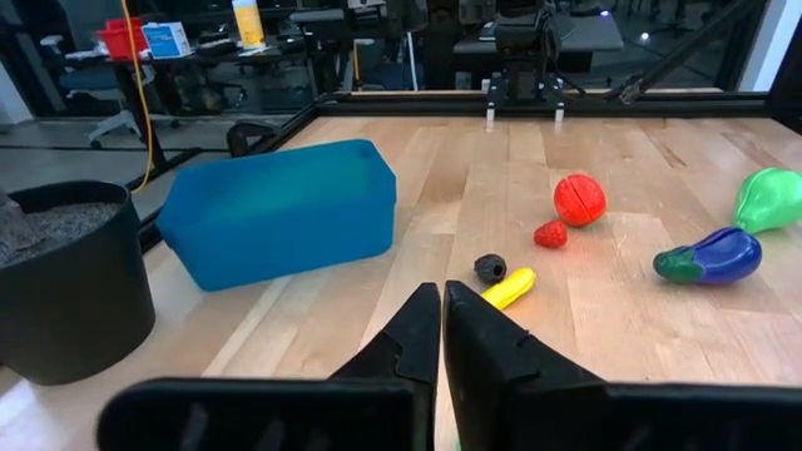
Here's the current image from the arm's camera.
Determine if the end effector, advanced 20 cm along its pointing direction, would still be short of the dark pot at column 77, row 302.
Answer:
No
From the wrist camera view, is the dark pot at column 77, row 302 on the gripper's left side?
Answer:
Yes
